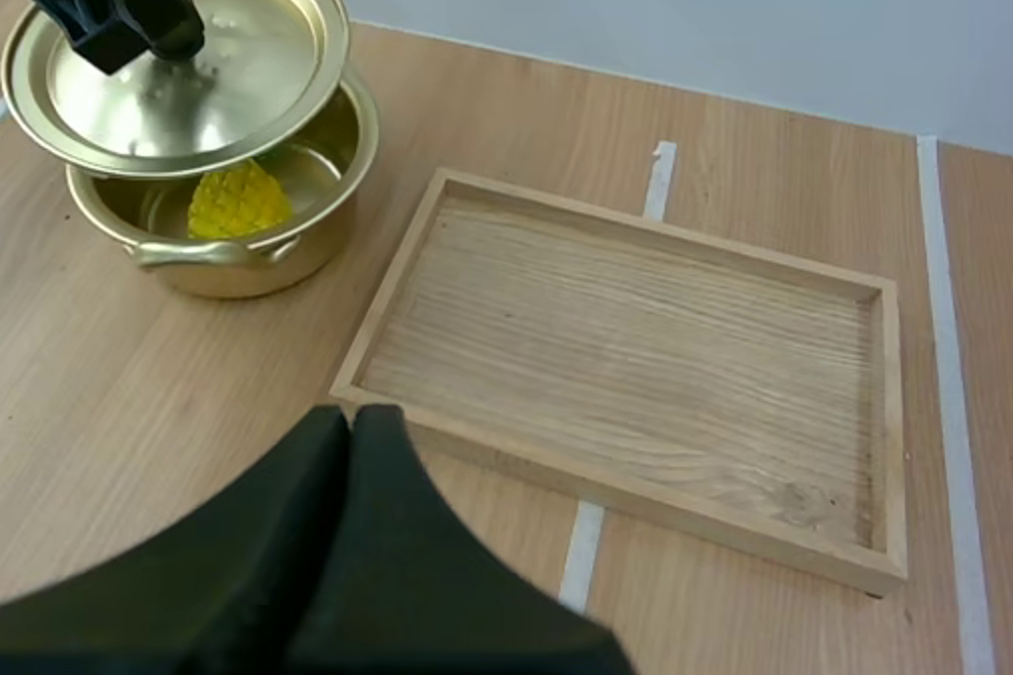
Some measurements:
Q: Let me know the length of the wooden tray near (691, 381). Round it. Don't use digits.
A: twenty-six centimetres
Q: Which one is more in the foreground, the gold pot near (323, 161) or the wooden tray near (691, 381)?
A: the wooden tray
